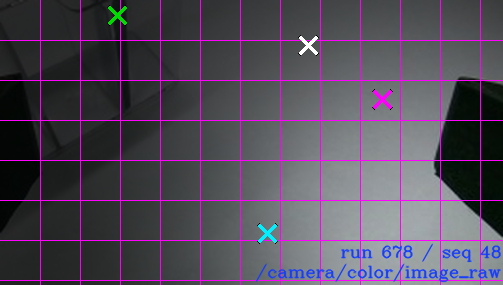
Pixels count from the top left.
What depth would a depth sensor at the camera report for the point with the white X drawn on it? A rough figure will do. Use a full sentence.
Seen from the camera, the point with the white X drawn on it lies at a depth of 29 centimeters.
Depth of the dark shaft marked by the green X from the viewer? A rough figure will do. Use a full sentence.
Relative to the camera, the dark shaft marked by the green X sits at a depth of 17 centimeters.
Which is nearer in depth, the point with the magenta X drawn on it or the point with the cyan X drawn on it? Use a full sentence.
Between the point with the magenta X drawn on it and the point with the cyan X drawn on it, the one closer to the camera is the point with the cyan X drawn on it.
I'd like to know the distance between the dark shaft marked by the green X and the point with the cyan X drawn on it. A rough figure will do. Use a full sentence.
The distance separating the dark shaft marked by the green X and the point with the cyan X drawn on it is roughly 13 centimeters.
